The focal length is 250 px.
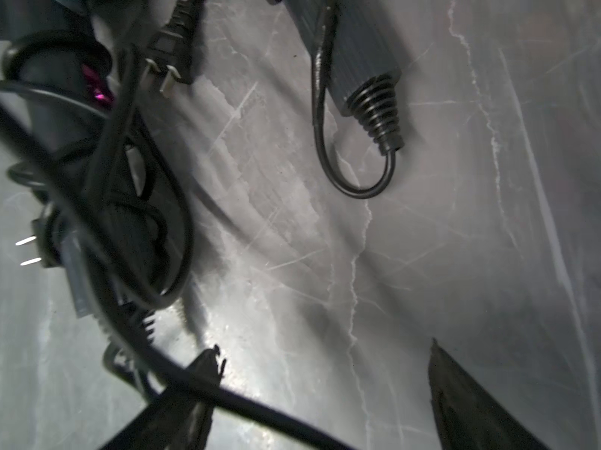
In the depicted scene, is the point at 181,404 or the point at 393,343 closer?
the point at 181,404

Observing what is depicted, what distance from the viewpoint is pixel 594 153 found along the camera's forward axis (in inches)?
4.81

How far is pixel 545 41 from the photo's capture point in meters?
0.130

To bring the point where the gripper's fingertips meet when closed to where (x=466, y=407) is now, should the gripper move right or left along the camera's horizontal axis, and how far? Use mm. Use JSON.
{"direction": "right", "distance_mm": 38}

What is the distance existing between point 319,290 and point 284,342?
32 mm

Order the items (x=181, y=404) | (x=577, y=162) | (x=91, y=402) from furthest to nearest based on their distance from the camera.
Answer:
(x=91, y=402) → (x=577, y=162) → (x=181, y=404)

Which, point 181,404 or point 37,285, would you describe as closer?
point 181,404

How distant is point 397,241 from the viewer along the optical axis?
0.134 m

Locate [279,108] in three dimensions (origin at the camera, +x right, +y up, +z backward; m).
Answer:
(-0.012, 0.065, -0.150)

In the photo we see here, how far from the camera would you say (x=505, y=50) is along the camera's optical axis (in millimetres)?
133

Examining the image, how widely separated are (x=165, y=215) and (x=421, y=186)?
0.148 meters

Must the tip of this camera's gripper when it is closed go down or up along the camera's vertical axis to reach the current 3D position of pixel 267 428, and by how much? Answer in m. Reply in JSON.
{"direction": "down", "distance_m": 0.052}

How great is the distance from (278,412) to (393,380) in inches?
2.45

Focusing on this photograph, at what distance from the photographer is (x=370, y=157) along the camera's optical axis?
0.139 metres

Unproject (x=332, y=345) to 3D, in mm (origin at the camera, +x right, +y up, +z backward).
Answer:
(18, -60, -135)

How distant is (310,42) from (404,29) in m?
0.068

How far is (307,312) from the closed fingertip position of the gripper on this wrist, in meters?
0.043

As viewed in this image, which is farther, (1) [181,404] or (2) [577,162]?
(2) [577,162]

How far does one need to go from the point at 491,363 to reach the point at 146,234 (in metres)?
0.182

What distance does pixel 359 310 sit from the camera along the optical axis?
0.134 metres

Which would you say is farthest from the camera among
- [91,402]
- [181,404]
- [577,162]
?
[91,402]

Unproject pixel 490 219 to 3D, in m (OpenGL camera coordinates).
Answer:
(0.100, 0.003, -0.128)

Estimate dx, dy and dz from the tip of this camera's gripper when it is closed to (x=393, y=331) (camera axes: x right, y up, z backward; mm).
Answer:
(43, -4, -35)

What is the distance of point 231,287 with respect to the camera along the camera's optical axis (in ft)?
0.479

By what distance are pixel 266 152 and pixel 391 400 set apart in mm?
142

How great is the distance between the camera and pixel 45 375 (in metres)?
0.160

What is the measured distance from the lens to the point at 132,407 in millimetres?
150
